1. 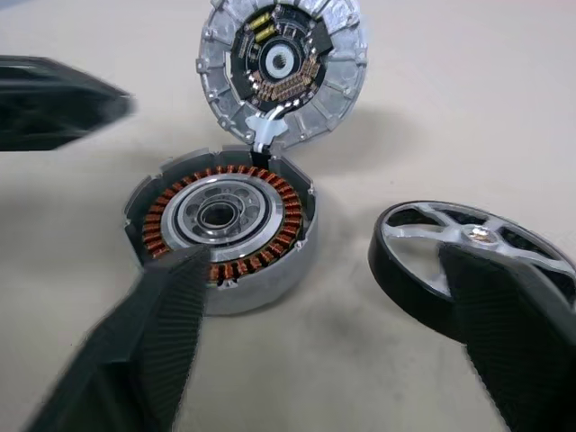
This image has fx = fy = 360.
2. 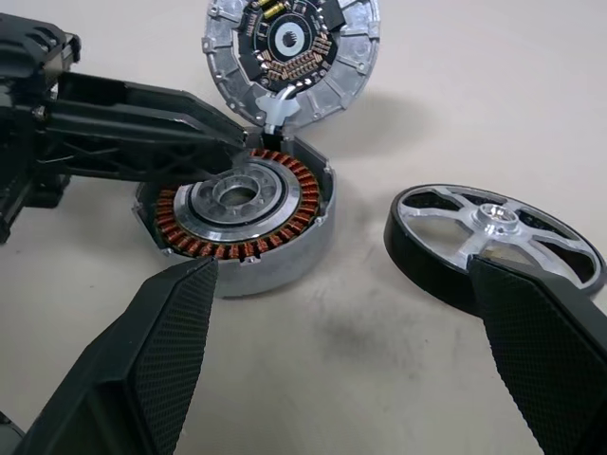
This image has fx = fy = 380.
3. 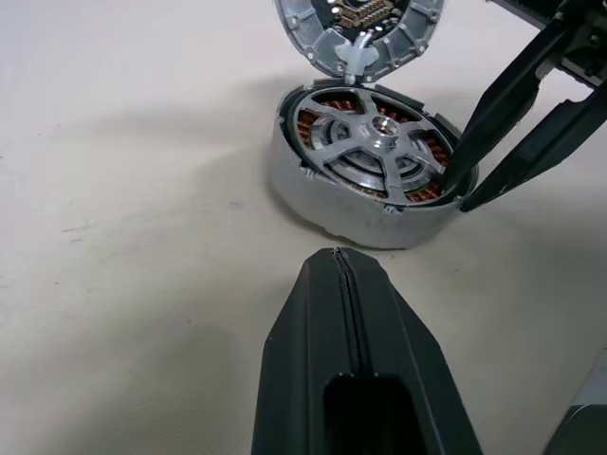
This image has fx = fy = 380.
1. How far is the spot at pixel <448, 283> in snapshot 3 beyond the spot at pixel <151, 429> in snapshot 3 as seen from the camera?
0.049 meters
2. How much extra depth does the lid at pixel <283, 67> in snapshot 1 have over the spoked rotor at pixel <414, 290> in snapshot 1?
0.053 meters
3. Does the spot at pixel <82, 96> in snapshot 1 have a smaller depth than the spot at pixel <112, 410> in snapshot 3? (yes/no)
no
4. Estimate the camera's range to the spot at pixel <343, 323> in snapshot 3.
0.064 meters
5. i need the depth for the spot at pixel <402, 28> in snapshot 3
0.171 meters
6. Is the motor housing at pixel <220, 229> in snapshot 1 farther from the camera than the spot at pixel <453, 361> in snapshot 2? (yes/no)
yes
